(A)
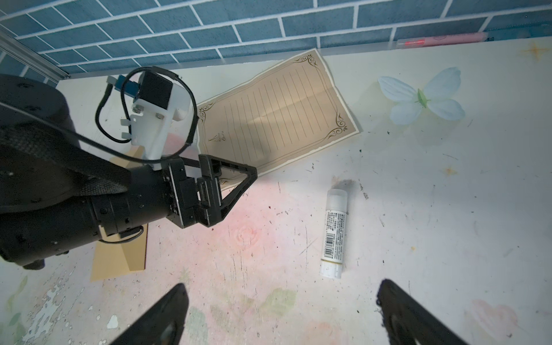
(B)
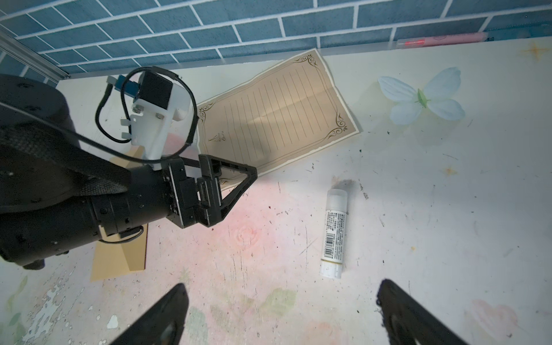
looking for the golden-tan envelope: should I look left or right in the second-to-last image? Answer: left
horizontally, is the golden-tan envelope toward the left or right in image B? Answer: left
